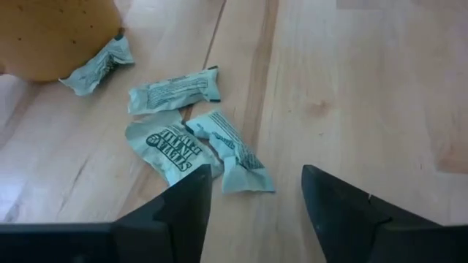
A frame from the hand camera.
Question: For the tool to point directly at the amber mug at <50, 29>, does it move up or down in the camera picture?
A. up
B. down
Answer: A

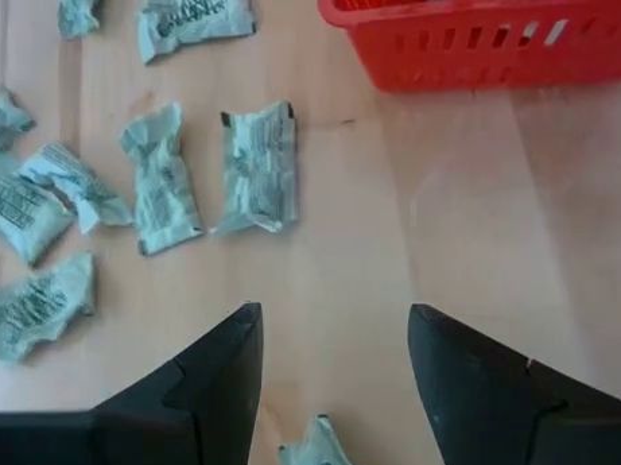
Question: For the tool to point directly at the loose packet at <318, 457>, does it move up or down in the camera picture?
A. up
B. down
Answer: B

